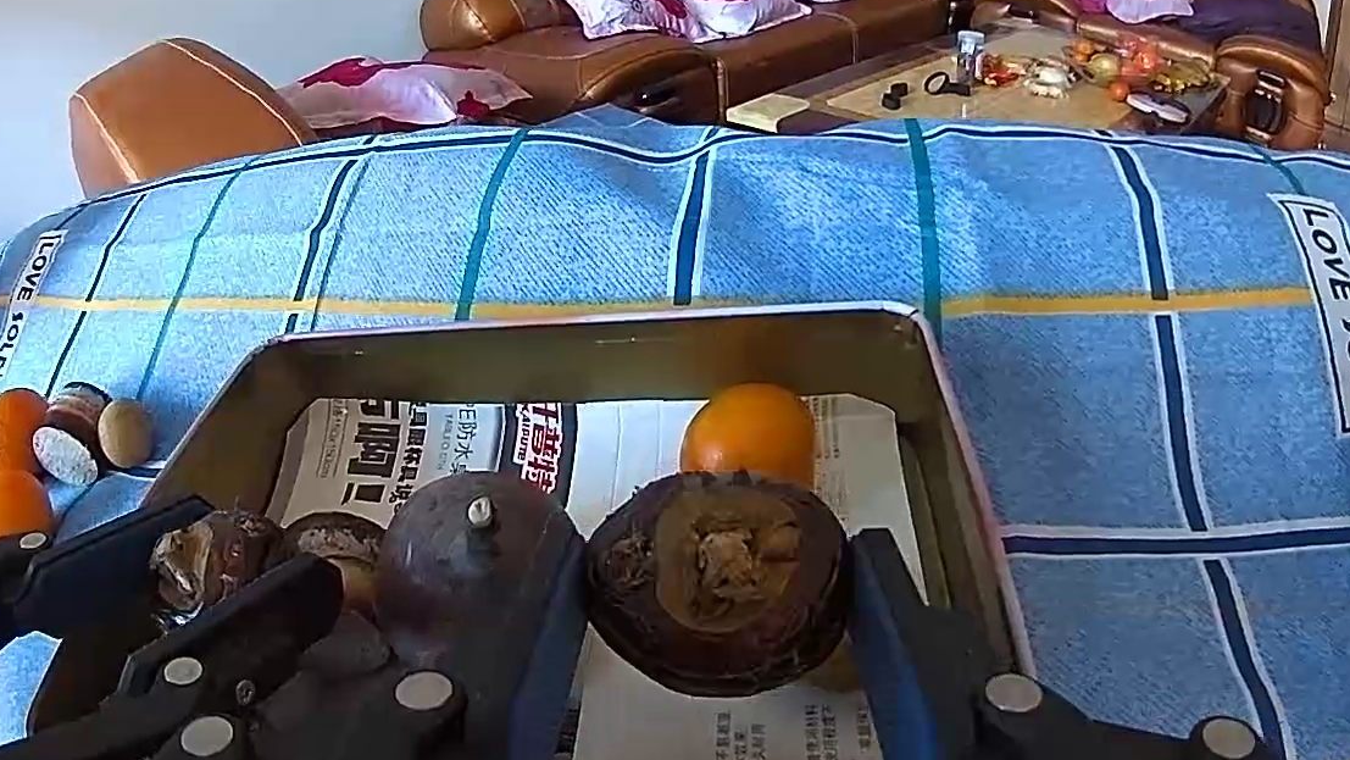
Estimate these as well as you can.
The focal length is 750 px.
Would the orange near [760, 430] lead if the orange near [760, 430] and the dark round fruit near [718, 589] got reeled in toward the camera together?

no

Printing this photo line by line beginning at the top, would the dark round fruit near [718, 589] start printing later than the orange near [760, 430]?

yes

